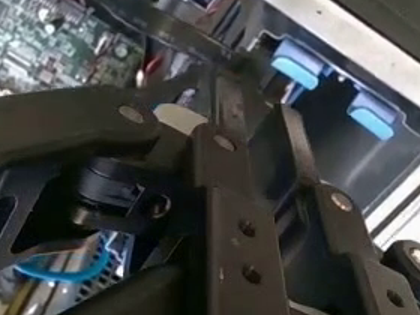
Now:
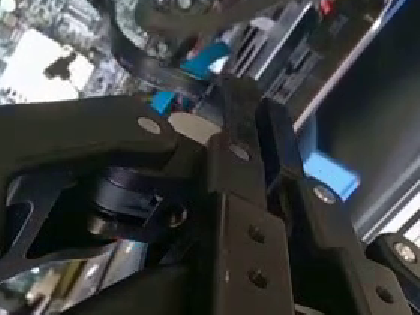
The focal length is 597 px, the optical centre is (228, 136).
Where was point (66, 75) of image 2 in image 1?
hidden
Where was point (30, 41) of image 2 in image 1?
out of view
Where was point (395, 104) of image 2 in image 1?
hidden
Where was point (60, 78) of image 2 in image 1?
hidden
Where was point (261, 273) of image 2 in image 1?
on the gripper
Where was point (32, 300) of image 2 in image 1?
out of view
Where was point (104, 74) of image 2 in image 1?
hidden
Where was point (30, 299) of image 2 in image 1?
out of view
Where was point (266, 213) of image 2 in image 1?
on the gripper
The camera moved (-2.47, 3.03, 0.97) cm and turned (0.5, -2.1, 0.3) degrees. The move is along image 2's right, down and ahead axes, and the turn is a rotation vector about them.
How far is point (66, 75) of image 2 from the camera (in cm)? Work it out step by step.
In image 1: hidden, so can't triangulate
Depth ≈ 35.8 cm
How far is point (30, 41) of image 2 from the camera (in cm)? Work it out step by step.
In image 1: out of view, so can't triangulate
Depth ≈ 35.0 cm
